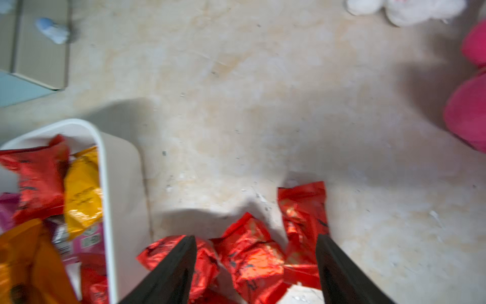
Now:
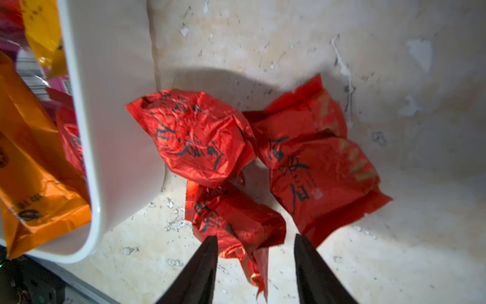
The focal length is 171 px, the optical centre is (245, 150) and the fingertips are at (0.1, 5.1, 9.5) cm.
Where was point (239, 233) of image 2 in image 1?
out of view
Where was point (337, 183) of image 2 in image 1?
[271, 273]
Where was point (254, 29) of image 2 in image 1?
[211, 183]
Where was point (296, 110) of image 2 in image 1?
[238, 233]
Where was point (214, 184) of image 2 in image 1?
[197, 295]
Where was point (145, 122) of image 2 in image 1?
[148, 264]
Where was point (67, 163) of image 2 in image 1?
out of view
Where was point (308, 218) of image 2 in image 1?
[258, 301]
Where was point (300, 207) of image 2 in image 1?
[253, 295]
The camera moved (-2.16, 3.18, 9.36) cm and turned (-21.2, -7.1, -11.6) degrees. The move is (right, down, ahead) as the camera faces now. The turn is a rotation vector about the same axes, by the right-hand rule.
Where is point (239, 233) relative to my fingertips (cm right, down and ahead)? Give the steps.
In image 1: out of view, so can't triangulate
Estimated depth: about 9.7 cm
Right of the camera: about -0.3 cm
Down from the camera: about 4.4 cm
From the fingertips = (right, down, depth) - fingertips = (-0.3, 4.4, 9.7) - (0.1, 5.1, 9.5) = (-0.4, -0.7, 0.2) cm
If I closed now, would that point be between the fingertips? yes
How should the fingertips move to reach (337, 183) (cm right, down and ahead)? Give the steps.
In image 1: (271, 273)
Lens distortion: small
Corrected for the turn = (271, 273) rotated by (21.2, 7.1, 11.6) degrees = (271, 200)
Disparity in x = 271 - 337 = -66 px
Pixels from centre = 271 - 245 = 26 px
Depth = (focal length * move right - pixels from centre * move ahead) / disparity = (171 * (-2.16) - 26 * 9.36) / (-66) = (-369.36 - 243.36) / (-66) = -612.72 / (-66) = 9.3 cm
Right of the camera = (x - centre x) * depth / focal length = (337 - 245) * 9.3 / 171 = 5.0 cm
Down from the camera = (y - centre y) * depth / focal length = (183 - 150) * 9.3 / 171 = 1.8 cm
From the fingertips = (right, down, depth) - fingertips = (5.0, 1.8, 9.3) - (0.1, 5.1, 9.5) = (4.9, -3.3, -0.2) cm
If I closed now, would that point be between the fingertips? no
